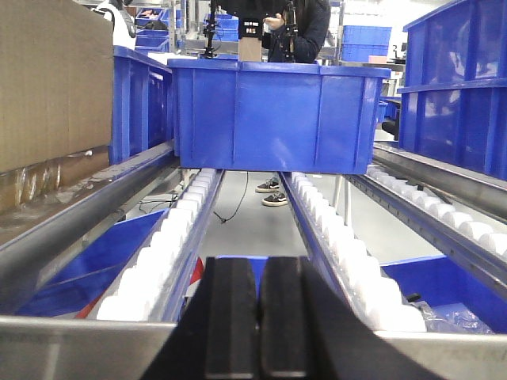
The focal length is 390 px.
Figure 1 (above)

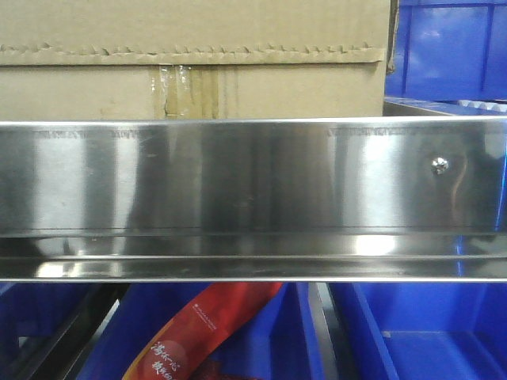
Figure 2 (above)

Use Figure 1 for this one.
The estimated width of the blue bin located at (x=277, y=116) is 17.2 centimetres.
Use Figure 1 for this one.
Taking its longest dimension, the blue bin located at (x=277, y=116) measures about 33.2 centimetres.
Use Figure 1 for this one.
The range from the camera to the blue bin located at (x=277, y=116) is 62.8 centimetres.
